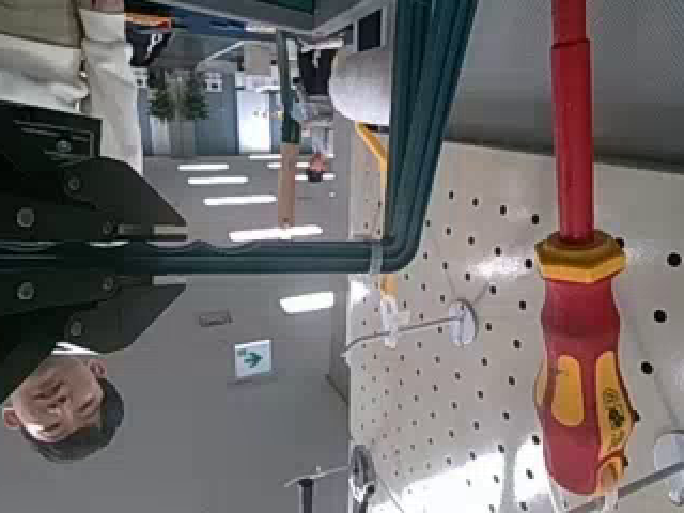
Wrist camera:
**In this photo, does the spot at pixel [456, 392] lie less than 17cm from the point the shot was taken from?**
No

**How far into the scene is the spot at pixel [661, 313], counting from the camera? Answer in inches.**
8.4in

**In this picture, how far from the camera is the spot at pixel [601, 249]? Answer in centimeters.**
13.8cm

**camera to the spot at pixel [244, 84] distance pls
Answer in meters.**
5.218m

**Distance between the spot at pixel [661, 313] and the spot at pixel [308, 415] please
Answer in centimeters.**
259.8cm

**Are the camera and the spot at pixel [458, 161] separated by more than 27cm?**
Yes

